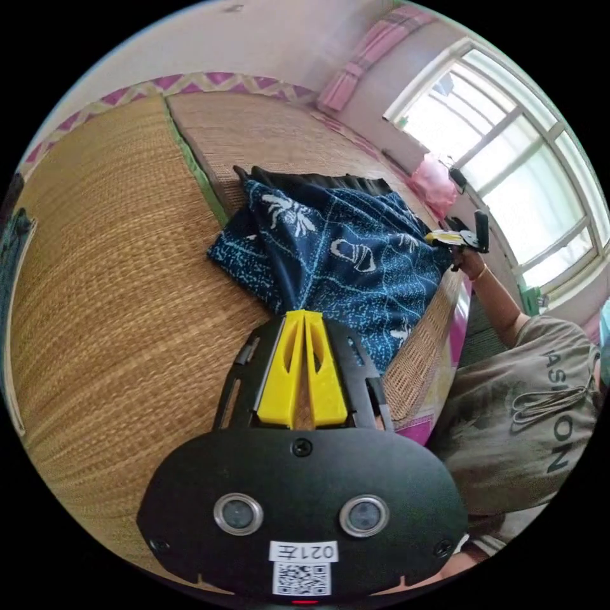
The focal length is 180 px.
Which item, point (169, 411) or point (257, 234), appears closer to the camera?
point (169, 411)

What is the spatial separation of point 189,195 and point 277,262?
21.5 cm

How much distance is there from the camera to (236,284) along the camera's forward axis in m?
0.232

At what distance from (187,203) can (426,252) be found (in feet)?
1.992

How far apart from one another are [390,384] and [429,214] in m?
1.131

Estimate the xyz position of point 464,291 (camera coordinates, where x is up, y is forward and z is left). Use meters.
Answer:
(0.095, 0.674, -0.765)

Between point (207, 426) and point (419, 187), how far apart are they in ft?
5.240

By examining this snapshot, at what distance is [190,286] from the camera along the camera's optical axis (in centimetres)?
20.1

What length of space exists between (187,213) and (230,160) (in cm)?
22.9

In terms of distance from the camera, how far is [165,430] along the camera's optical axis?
0.132 metres

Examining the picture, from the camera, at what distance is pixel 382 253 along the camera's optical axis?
0.363 metres

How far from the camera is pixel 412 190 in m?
0.954

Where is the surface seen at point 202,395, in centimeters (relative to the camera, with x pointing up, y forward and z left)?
(-9.5, 16.8, 11.8)

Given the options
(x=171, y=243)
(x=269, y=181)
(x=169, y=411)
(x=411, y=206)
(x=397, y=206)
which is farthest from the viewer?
(x=411, y=206)

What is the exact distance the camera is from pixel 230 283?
0.229 metres

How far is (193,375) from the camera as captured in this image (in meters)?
0.171

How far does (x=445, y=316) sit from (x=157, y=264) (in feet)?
2.283

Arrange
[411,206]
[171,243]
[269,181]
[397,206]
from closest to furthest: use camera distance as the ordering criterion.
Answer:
[171,243] < [269,181] < [397,206] < [411,206]

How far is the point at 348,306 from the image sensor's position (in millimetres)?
287

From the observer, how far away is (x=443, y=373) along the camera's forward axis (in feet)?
1.225

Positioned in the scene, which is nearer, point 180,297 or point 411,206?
point 180,297

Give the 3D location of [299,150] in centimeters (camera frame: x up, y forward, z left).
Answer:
(57.1, 48.5, 2.9)
